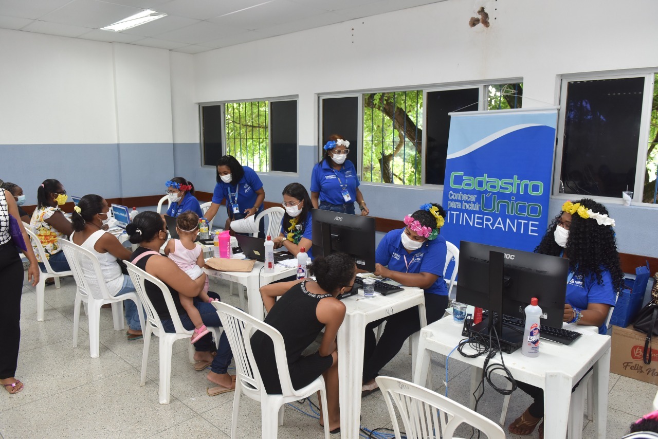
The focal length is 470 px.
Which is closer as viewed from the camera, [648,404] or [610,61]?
[648,404]

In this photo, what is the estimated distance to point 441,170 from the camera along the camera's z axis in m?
5.04

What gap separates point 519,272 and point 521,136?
7.35 feet

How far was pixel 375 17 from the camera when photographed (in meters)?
5.23

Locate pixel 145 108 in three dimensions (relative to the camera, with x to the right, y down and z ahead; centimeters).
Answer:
(-285, -172, 726)

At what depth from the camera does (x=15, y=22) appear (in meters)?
5.67

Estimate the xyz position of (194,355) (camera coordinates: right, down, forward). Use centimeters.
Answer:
(-96, 97, 335)

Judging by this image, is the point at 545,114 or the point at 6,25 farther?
the point at 6,25

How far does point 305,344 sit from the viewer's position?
224 centimetres

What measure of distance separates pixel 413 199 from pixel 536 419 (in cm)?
295

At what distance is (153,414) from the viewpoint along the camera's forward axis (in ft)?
9.03

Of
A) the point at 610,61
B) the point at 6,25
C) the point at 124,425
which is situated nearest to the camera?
the point at 124,425

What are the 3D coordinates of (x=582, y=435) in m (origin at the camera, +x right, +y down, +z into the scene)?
(1.37, 1.17, 2.53)

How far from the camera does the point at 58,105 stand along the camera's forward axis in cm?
652

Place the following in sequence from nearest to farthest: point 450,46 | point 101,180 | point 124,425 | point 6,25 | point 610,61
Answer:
point 124,425 < point 610,61 < point 450,46 < point 6,25 < point 101,180

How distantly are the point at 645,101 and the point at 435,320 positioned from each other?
8.32ft

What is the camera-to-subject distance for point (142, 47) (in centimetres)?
709

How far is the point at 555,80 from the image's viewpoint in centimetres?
406

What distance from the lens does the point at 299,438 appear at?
100.0 inches

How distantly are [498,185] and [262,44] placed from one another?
4.06 meters

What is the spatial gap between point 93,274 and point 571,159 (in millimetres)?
4065

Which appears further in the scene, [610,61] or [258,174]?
[258,174]

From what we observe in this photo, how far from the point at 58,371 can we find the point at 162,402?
0.95 m
